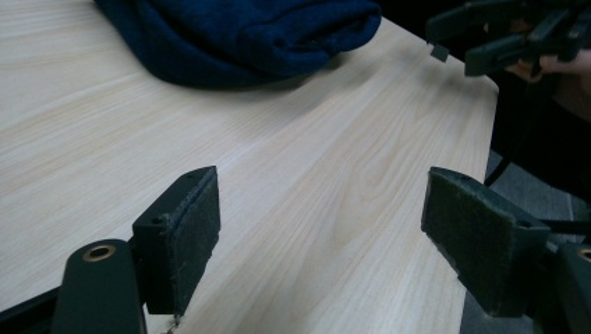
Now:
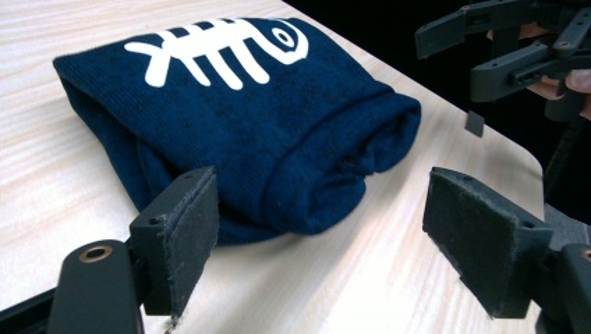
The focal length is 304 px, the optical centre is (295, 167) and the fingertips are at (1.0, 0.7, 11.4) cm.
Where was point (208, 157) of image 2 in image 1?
[197, 11]
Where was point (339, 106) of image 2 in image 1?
[309, 1]
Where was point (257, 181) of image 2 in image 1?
[234, 25]
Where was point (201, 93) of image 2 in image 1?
out of view
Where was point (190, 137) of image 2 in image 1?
out of view
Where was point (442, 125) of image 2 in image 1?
[407, 53]
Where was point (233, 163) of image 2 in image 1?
[214, 15]
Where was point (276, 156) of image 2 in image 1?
[251, 18]
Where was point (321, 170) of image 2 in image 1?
[289, 37]
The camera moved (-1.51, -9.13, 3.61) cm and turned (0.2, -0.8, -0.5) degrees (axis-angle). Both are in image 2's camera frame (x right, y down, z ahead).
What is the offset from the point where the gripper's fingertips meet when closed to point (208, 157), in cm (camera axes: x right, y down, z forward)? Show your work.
Same point in image 1: (197, 11)
Lens distortion: small
With the camera's turn undone = (197, 11) rotated by (-0.2, 0.8, 0.5) degrees = (203, 12)
Shift in y = 12 - 157 = -145 px
Pixels from centre = 12 - 167 = -155 px
Depth = (focal length * move down - pixels from centre * move ahead) / shift = (304 * (-9.13) - (-155) * 3.61) / (-145) = (-2775.52 - (-559.55)) / (-145) = -2215.97 / (-145) = 15.3 cm
Right of the camera = (x - centre x) * depth / focal length = (208 - 295) * 15.3 / 304 = -4.4 cm
Down from the camera = (y - centre y) * depth / focal length = (157 - 167) * 15.3 / 304 = -0.5 cm
From the fingertips = (right, down, depth) - fingertips = (-4.4, -0.5, 15.3) - (1.0, 0.7, 11.4) = (-5.4, -1.2, 3.9) cm
Between the fingers? no
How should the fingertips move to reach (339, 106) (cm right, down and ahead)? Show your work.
Same point in image 1: (309, 1)
Lens distortion: small
With the camera's turn undone = (309, 1) rotated by (-0.2, 0.8, 0.5) degrees = (315, 2)
Shift in y = 2 - 106 = -104 px
Pixels from centre = 2 - 167 = -165 px
Depth = (focal length * move down - pixels from centre * move ahead) / shift = (304 * (-9.13) - (-165) * 3.61) / (-104) = (-2775.52 - (-595.65)) / (-104) = -2179.87 / (-104) = 21.0 cm
Right of the camera = (x - centre x) * depth / focal length = (339 - 295) * 21.0 / 304 = 3.0 cm
Down from the camera = (y - centre y) * depth / focal length = (106 - 167) * 21.0 / 304 = -4.2 cm
From the fingertips = (right, down, depth) - fingertips = (3.0, -4.2, 21.0) - (1.0, 0.7, 11.4) = (2.0, -4.9, 9.6) cm
Between the fingers? no
